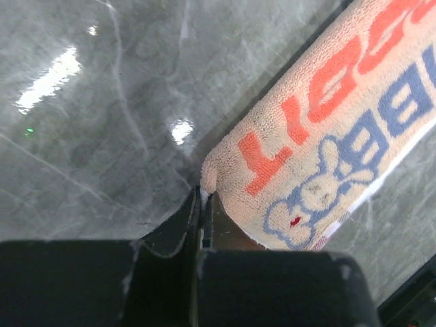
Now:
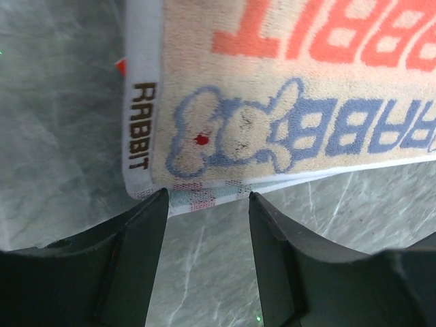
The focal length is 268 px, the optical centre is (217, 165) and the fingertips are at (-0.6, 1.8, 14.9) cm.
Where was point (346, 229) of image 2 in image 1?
[395, 207]
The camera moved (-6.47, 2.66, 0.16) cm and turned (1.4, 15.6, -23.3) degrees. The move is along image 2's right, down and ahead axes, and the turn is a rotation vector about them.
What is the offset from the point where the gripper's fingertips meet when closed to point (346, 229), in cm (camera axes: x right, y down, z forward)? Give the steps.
Same point in image 1: (395, 207)
Lens distortion: small
Without the rotation = (395, 207) rotated by (-1.4, -15.6, 23.3) degrees = (279, 255)
Disparity in x = 279 − 346 = -67 px
Pixels from centre = 279 − 217 = 62 px
Depth = (focal length × move right − pixels from centre × move ahead) ÷ disparity = (268 × (-6.47) − 62 × 0.16) ÷ (-67) = (-1733.96 − 9.92) ÷ (-67) = -1743.88 ÷ (-67) = 26.0 cm
Right of the camera ≈ 12.7 cm
Down from the camera ≈ 6.3 cm
Offset = (right, down, depth) − fingertips = (12.7, 6.3, 26.0) − (-0.6, 1.8, 14.9) = (13.3, 4.5, 11.1) cm
Between the fingers? no
